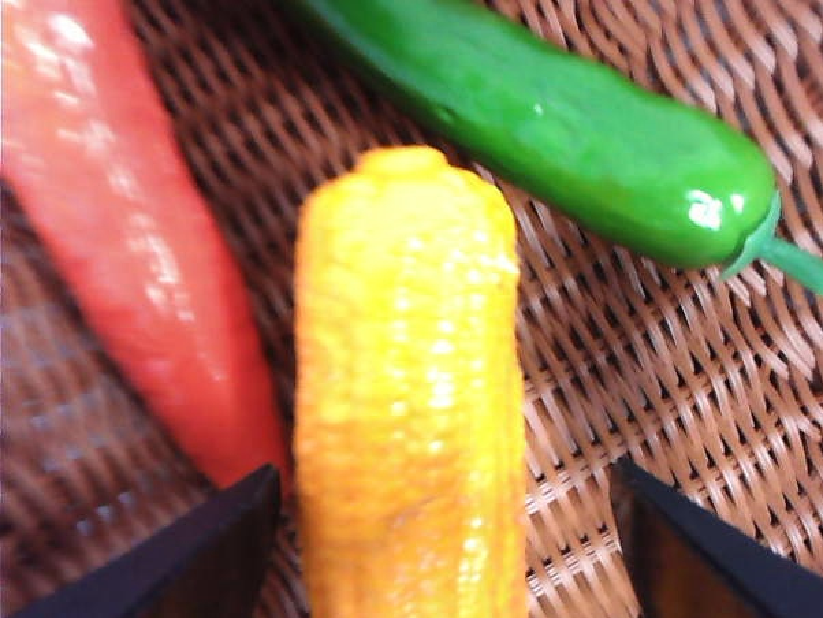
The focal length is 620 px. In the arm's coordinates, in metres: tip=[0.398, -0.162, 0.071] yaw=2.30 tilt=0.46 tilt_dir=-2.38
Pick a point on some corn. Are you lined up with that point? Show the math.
Corn: at (409, 410)
Spot straight below the gripper: (452, 478)
Gap right in the picture ≈ -0.008 m
Gap up in the picture ≈ 0.014 m
Picture right, in the arm's axes = (cos(yaw), sin(yaw)) = (cos(2.30), sin(2.30)) = (-0.666, 0.746)
Picture up, in the arm's axes = (-sin(yaw), cos(yaw)) = (-0.746, -0.666)
Move = gap right · picture right + gap up · picture up = -0.008 · (-0.666, 0.746) + 0.014 · (-0.746, -0.666) = (-0.005, -0.015) m
New position = tip + move = (0.398, -0.162) + (-0.005, -0.015) = (0.393, -0.177) m
Distance to move = √((-0.005)² + (-0.015)²) = 0.016 m
Lined up (within 0.02 m)? 0.016 < 0.02, so yes
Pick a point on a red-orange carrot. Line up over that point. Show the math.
Red-orange carrot: at (123, 260)
Spot straight below the gripper: (452, 478)
Gap right in the picture ≈ -0.067 m
Gap up in the picture ≈ 0.044 m
Picture right, in the arm's axes = (cos(yaw), sin(yaw)) = (cos(2.30), sin(2.30)) = (-0.666, 0.746)
Picture up, in the arm's axes = (-sin(yaw), cos(yaw)) = (-0.746, -0.666)
Move = gap right · picture right + gap up · picture up = -0.067 · (-0.666, 0.746) + 0.044 · (-0.746, -0.666) = (0.012, -0.079) m
New position = tip + move = (0.398, -0.162) + (0.012, -0.079) = (0.410, -0.241) m
Distance to move = √(0.012² + (-0.079)²) = 0.080 m
Already lined up (within 0.02 m)? 0.080 ≥ 0.02, so no
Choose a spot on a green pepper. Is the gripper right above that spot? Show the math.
Green pepper: at (573, 123)
Spot straight below the gripper: (452, 478)
Gap right in the picture ≈ 0.026 m
Gap up in the picture ≈ 0.075 m
Picture right, in the arm's axes = (cos(yaw), sin(yaw)) = (cos(2.30), sin(2.30)) = (-0.666, 0.746)
Picture up, in the arm's axes = (-sin(yaw), cos(yaw)) = (-0.746, -0.666)
Move = gap right · picture right + gap up · picture up = 0.026 · (-0.666, 0.746) + 0.075 · (-0.746, -0.666) = (-0.073, -0.031) m
New position = tip + move = (0.398, -0.162) + (-0.073, -0.031) = (0.325, -0.193) m
Distance to move = √((-0.073)² + (-0.031)²) = 0.079 m
Lined up (within 0.02 m)? 0.079 ≥ 0.02, so no
